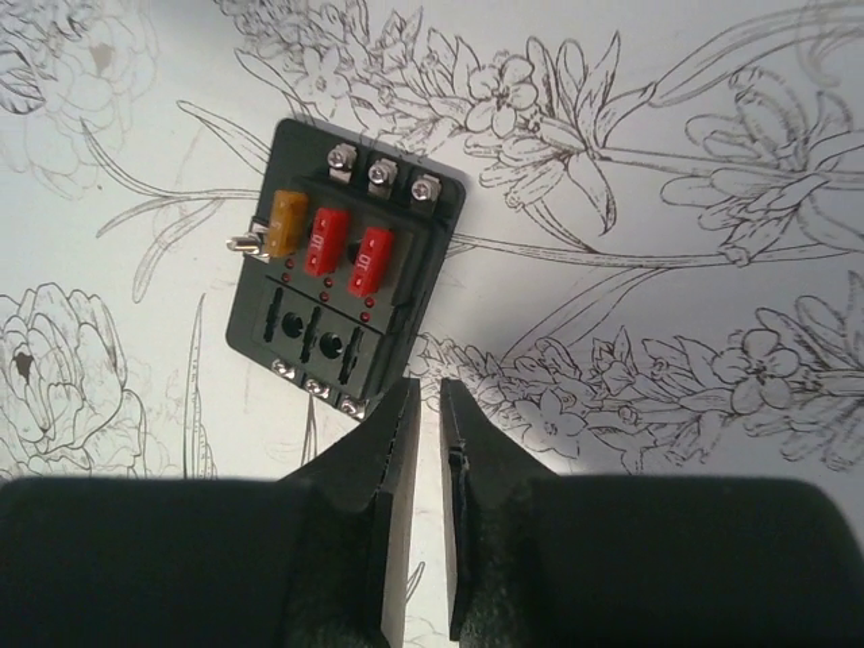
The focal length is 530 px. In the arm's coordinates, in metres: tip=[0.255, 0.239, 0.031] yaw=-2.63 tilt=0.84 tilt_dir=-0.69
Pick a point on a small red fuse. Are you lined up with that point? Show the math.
Small red fuse: at (373, 257)
Where the gripper would land, going straight down: (447, 375)
Error right in the image ≈ -0.009 m
Error up in the image ≈ 0.037 m
Image right, in the arm's axes = (cos(yaw), sin(yaw)) = (cos(-2.63), sin(-2.63)) = (-0.872, -0.490)
Image up, in the arm's axes = (-sin(yaw), cos(yaw)) = (0.490, -0.872)
Move = error right · image right + error up · image up = -0.009 · (-0.872, -0.490) + 0.037 · (0.490, -0.872) = (0.026, -0.028) m
New position = tip + move = (0.255, 0.239) + (0.026, -0.028) = (0.281, 0.211) m
Distance to move = √(0.026² + (-0.028)²) = 0.038 m
Lined up (within 0.02 m)? 0.038 ≥ 0.02, so no
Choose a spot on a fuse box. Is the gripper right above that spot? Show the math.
Fuse box: at (343, 246)
Where the gripper would land, going straight down: (447, 375)
Error right in the image ≈ -0.023 m
Error up in the image ≈ 0.041 m
Image right, in the arm's axes = (cos(yaw), sin(yaw)) = (cos(-2.63), sin(-2.63)) = (-0.872, -0.490)
Image up, in the arm's axes = (-sin(yaw), cos(yaw)) = (0.490, -0.872)
Move = error right · image right + error up · image up = -0.023 · (-0.872, -0.490) + 0.041 · (0.490, -0.872) = (0.040, -0.024) m
New position = tip + move = (0.255, 0.239) + (0.040, -0.024) = (0.295, 0.215) m
Distance to move = √(0.040² + (-0.024)²) = 0.047 m
Lined up (within 0.02 m)? 0.047 ≥ 0.02, so no
